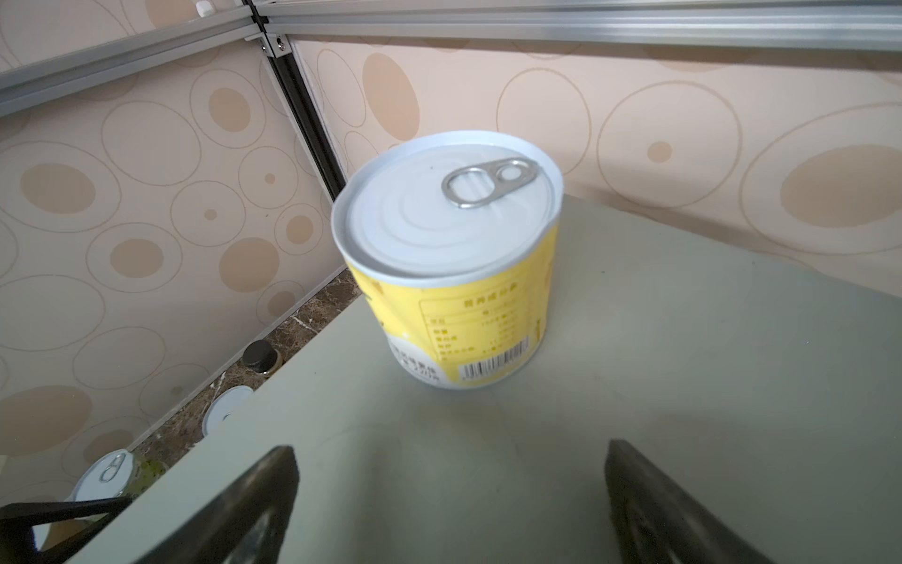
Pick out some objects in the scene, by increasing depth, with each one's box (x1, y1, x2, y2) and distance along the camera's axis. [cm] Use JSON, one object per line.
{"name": "yellow tin can", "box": [332, 131, 563, 389], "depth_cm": 9.4}
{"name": "white round lid", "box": [332, 131, 563, 287], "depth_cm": 10.4}
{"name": "black round lid", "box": [242, 340, 278, 373], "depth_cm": 45.6}
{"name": "white round lid", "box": [202, 385, 253, 437], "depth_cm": 46.5}
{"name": "metal rail", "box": [243, 0, 346, 201], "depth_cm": 48.5}

